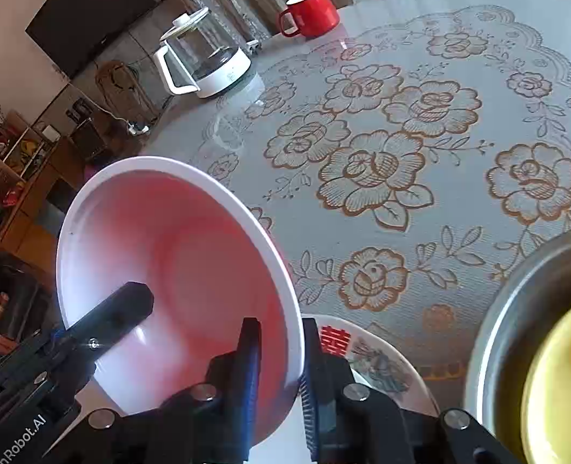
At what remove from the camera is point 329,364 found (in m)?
0.092

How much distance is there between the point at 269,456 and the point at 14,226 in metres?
2.767

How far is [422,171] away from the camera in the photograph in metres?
0.284

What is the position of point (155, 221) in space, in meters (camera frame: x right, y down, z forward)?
(-0.055, -0.005, 0.135)

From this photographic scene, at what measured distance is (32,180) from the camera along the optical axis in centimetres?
219.4

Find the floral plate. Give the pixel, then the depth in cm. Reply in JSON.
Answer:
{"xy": [382, 370], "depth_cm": 17.1}

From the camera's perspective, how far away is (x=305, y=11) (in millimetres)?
543

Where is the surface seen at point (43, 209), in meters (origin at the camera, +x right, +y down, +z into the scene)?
(-2.362, -0.237, 2.617)

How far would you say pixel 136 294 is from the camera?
0.448ft

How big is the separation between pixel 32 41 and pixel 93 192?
2.824 meters

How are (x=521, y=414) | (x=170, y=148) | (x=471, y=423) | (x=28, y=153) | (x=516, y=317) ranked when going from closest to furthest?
(x=471, y=423) → (x=521, y=414) → (x=516, y=317) → (x=170, y=148) → (x=28, y=153)

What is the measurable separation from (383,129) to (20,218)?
2796 mm

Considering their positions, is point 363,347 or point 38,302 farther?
point 38,302

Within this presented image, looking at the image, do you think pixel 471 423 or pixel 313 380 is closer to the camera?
pixel 471 423

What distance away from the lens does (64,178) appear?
2.450 meters

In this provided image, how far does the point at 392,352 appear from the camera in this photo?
170mm

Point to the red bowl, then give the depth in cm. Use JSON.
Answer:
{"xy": [176, 273], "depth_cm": 15.1}

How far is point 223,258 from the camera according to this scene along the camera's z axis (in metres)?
0.148

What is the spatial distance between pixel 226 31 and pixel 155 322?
629 mm
